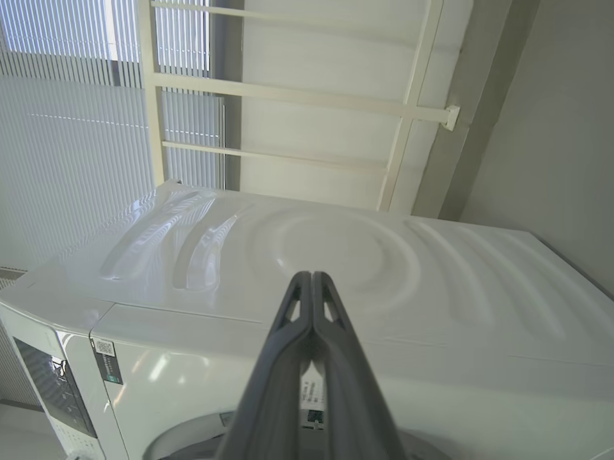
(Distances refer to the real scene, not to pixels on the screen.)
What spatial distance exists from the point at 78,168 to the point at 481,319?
1212 mm

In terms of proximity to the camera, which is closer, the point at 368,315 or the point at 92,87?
the point at 368,315

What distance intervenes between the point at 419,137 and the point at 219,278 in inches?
32.02

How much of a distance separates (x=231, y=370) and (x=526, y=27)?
37.69 inches

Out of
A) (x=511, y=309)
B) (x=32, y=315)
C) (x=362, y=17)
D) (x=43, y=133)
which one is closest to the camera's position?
(x=32, y=315)

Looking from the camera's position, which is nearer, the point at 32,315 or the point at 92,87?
the point at 32,315

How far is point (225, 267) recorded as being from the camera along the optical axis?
36.7cm

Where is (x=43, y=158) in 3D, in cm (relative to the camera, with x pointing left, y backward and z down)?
(86.8, -101.5, -23.5)

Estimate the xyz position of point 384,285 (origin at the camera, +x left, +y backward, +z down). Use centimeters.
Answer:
(-9.0, -37.6, 6.5)

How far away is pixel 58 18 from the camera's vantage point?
85.4 centimetres

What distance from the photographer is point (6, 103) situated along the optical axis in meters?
0.95

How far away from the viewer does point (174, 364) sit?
0.28 m

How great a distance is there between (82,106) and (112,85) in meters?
0.13

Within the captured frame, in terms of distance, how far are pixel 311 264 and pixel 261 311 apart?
0.10 metres

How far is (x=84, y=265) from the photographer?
33.9cm

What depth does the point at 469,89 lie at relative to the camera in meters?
0.85

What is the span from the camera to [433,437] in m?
0.31

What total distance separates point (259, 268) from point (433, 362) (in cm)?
20.3

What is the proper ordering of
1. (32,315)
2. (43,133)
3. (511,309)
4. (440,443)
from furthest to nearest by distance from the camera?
(43,133) > (511,309) > (440,443) > (32,315)

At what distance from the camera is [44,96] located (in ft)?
3.06

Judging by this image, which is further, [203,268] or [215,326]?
[203,268]

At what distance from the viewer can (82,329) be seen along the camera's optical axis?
27.1 cm

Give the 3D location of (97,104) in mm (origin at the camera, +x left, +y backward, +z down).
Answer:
(635, -940, -381)
